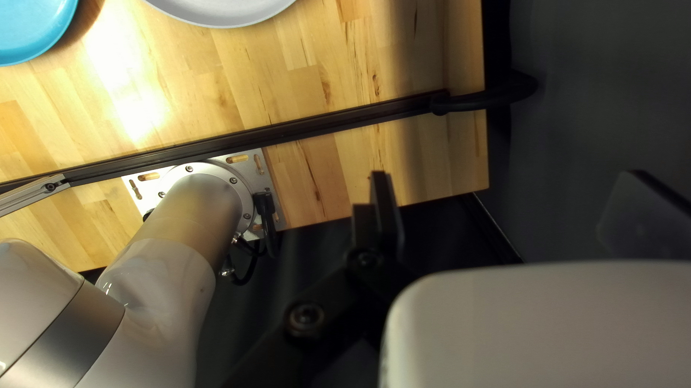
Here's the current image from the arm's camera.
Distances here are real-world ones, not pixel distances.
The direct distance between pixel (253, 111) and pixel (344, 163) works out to 132 millimeters.
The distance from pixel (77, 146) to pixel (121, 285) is 282 millimeters.
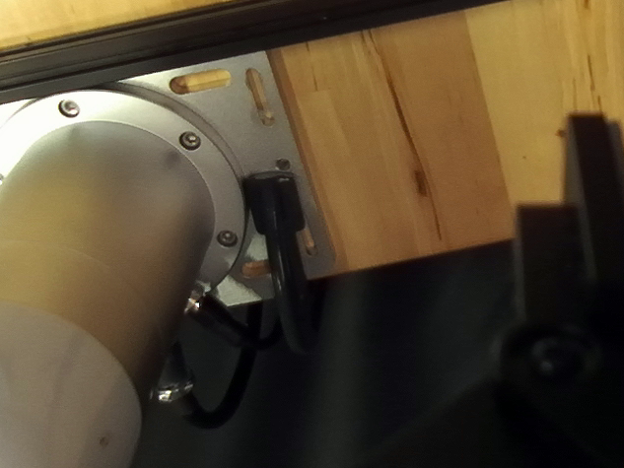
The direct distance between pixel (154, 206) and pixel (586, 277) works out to 355 millimeters.
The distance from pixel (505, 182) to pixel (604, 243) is 409 millimeters.
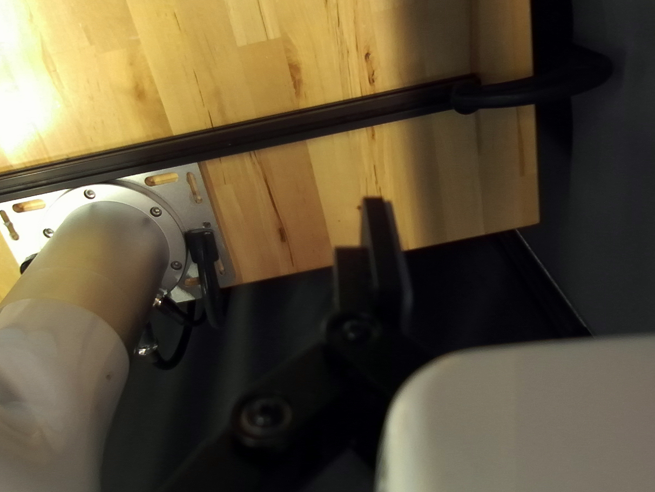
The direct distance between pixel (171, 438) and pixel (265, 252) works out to 278 millimeters.
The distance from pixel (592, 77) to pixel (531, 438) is 425 millimeters.
